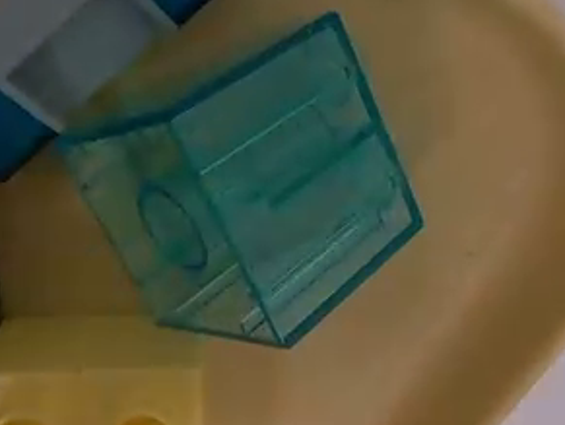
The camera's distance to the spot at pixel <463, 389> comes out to 0.125 m.
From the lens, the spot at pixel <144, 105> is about 0.110 m away.
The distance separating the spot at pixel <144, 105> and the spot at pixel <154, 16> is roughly 0.018 m.
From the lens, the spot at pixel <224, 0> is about 0.107 m away.
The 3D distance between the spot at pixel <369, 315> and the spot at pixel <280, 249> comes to 0.035 m.
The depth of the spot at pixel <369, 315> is 0.122 m.
